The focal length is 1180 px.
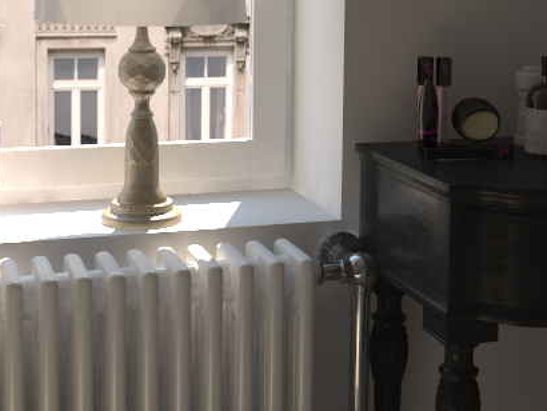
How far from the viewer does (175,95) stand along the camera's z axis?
6.89 ft

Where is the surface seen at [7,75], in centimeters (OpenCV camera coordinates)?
(-45, -22, 201)

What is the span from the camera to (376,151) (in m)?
1.87

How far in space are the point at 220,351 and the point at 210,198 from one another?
418mm

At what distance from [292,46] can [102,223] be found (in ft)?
1.64

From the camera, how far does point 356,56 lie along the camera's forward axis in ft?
6.29

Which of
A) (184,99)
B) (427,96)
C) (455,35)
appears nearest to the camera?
(427,96)

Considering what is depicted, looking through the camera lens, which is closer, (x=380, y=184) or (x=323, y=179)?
(x=380, y=184)

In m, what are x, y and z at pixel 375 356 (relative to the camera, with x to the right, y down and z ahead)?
(0.17, 0.24, 1.97)

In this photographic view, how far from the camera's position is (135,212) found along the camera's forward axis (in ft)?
6.25

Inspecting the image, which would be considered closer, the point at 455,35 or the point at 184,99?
the point at 455,35

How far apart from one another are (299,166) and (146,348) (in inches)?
21.7

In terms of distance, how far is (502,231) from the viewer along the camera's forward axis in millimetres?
1628

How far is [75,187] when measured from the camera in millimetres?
2096

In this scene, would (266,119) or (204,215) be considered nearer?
(204,215)

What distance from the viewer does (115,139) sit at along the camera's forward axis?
209 cm

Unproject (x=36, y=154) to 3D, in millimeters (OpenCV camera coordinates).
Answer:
(-405, -90, 2038)

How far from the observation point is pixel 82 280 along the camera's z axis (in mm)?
1691

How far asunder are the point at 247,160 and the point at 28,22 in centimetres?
46

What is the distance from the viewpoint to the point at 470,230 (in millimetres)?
1647

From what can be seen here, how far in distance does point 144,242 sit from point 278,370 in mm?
289

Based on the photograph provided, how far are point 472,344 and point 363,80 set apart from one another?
48 centimetres

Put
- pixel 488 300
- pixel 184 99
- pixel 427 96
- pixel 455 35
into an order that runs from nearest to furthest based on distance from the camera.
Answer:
pixel 488 300 < pixel 427 96 < pixel 455 35 < pixel 184 99
